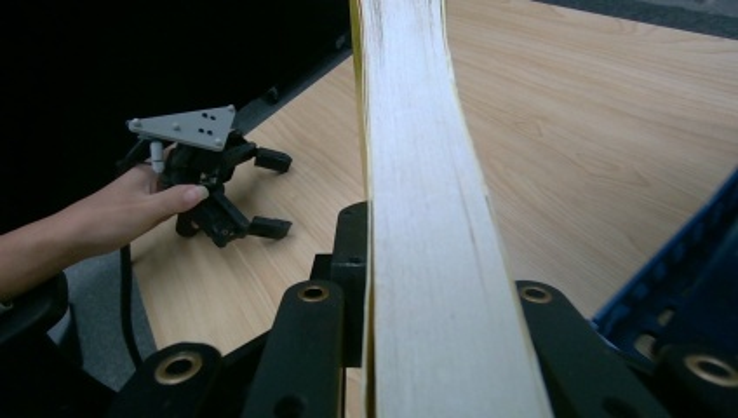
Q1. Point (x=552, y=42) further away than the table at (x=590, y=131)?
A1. yes

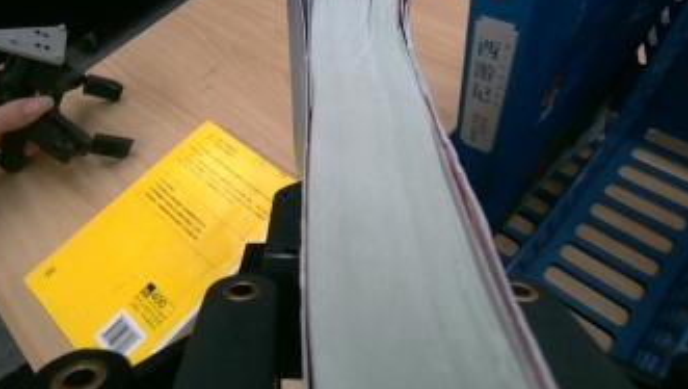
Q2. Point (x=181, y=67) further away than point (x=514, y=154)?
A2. yes

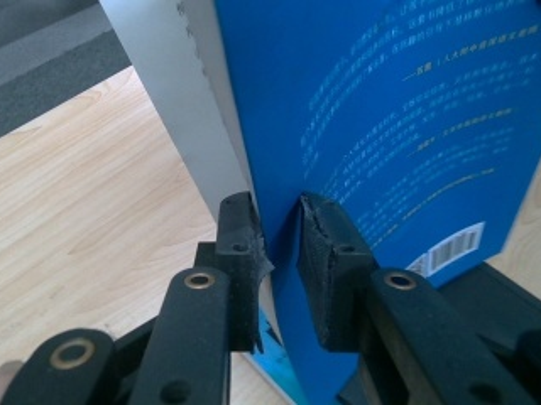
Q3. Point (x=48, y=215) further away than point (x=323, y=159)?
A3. yes

